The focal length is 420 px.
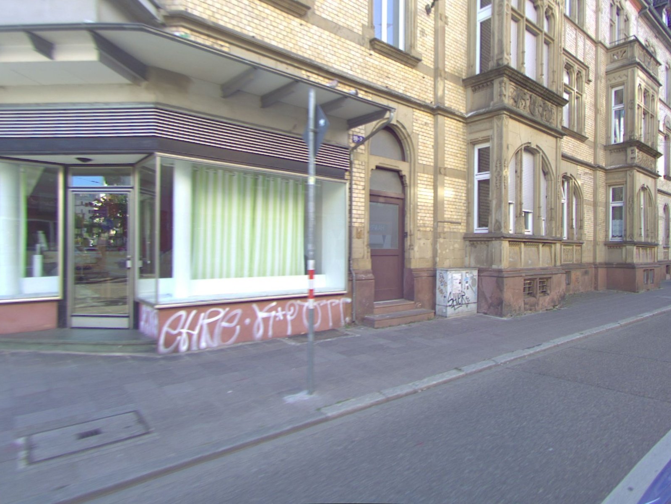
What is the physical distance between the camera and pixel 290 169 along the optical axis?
6.86 m

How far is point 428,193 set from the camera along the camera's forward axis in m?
9.36

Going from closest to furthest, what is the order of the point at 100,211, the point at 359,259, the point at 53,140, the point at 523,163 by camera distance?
the point at 53,140 → the point at 359,259 → the point at 523,163 → the point at 100,211

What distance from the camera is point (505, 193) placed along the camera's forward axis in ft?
30.6

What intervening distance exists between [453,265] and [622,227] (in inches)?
415

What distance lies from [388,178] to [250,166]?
430cm

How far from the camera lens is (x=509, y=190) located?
984cm

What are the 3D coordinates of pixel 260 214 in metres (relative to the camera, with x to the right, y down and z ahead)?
(-1.31, -0.62, 7.35)

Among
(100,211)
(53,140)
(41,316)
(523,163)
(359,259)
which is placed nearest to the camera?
(53,140)

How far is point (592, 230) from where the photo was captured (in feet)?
49.9

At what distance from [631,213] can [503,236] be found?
9.49m

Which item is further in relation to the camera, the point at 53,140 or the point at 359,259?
the point at 359,259

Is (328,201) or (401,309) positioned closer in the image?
(328,201)

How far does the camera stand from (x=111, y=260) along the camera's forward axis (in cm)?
1240

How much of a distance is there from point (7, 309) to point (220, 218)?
3.23 meters

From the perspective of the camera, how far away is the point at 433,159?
30.9ft

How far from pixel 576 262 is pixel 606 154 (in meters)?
4.71

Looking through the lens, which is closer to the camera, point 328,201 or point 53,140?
point 53,140

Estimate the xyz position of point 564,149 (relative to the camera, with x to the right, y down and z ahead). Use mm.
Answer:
(7711, -3322, 13629)

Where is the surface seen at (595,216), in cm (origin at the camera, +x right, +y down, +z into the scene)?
(984, -127, 1531)

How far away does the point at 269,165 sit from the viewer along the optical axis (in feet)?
21.8

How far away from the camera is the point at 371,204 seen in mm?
8639

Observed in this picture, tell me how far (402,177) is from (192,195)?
455cm
